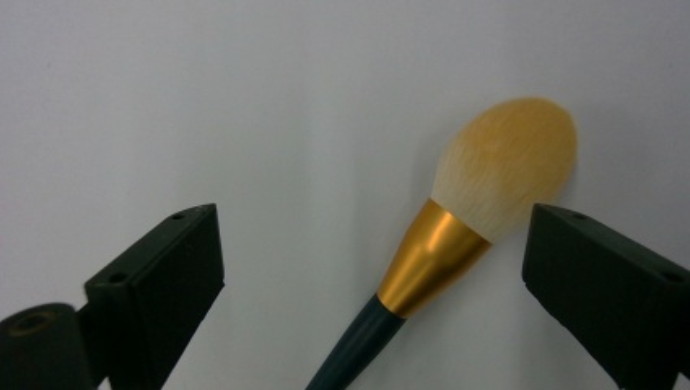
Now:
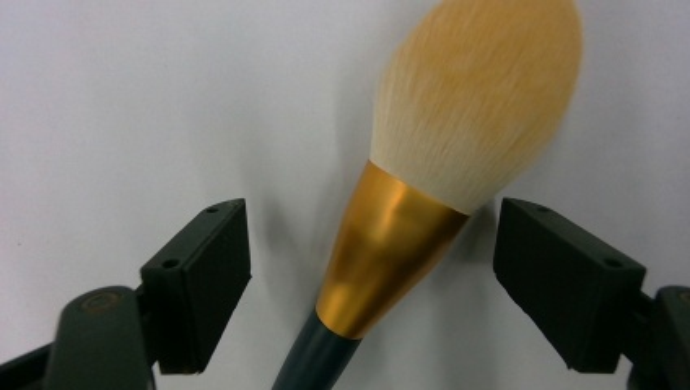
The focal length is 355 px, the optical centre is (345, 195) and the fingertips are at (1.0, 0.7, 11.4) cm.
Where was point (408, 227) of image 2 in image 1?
[450, 243]
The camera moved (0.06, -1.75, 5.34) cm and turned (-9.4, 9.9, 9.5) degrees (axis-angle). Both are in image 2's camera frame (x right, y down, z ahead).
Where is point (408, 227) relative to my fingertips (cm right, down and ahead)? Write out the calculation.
Match in image 1: (450, 243)
Lens distortion: small
Without the rotation = (450, 243) rotated by (9.4, -9.9, -9.5) degrees = (387, 172)
Parallax in y = 172 - 227 = -55 px
Pixels from centre = 172 - 195 = -23 px
Depth = (focal length * move down - pixels from centre * move ahead) / parallax = (355 * (-1.75) - (-23) * 5.34) / (-55) = (-621.25 - (-122.82)) / (-55) = -498.43 / (-55) = 9.1 cm
Right of the camera = (x - centre x) * depth / focal length = (408 - 345) * 9.1 / 355 = 1.6 cm
Down from the camera = (y - centre y) * depth / focal length = (227 - 195) * 9.1 / 355 = 0.8 cm
Offset = (right, down, depth) - fingertips = (1.6, 0.8, 9.1) - (1.0, 0.7, 11.4) = (0.6, 0.1, -2.3) cm
Between the fingers? yes
